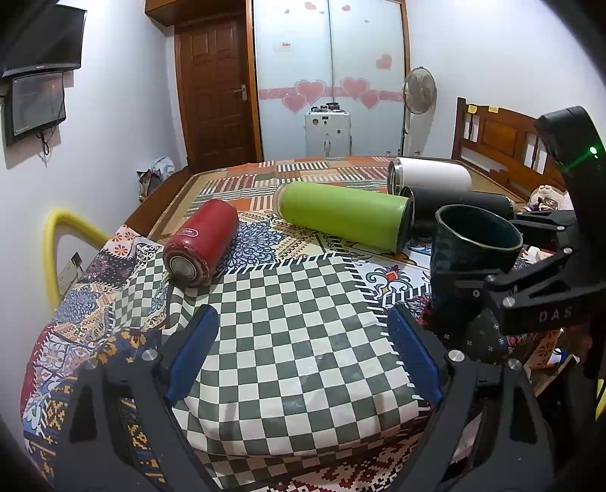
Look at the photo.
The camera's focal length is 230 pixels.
What's the straight distance from the cloth at (295,321) over to the spot at pixel (378,392) in cm? Don't use digits.
=> Nine centimetres
Find the distance between the spot at pixel (486,128) and the camera. Answer in cm. Don't use digits.
=> One hundred five centimetres
Is the cloth at (295,321) further back in the scene than the spot at pixel (253,170)? Write 1 for yes and 0 for no.
=> 0
Tell me how far into the scene the spot at pixel (378,392) sits, measured from the camera. Answer in cm. Don't use digits.
=> Thirteen centimetres
Which one is farther, camera-wise: the spot at pixel (192,257) or the spot at pixel (339,193)?
=> The spot at pixel (339,193)
Depth reading at the spot at pixel (185,150) in cm? Don't use digits.
=> Two hundred thirty-eight centimetres
From where this photo was taken, how far away is the spot at pixel (180,135) in cm? Don't use digits.
=> Two hundred twenty-seven centimetres
Straight-line distance, the spot at pixel (486,128) to the spot at pixel (180,135) in cm? Don't use digits.
=> Three hundred centimetres
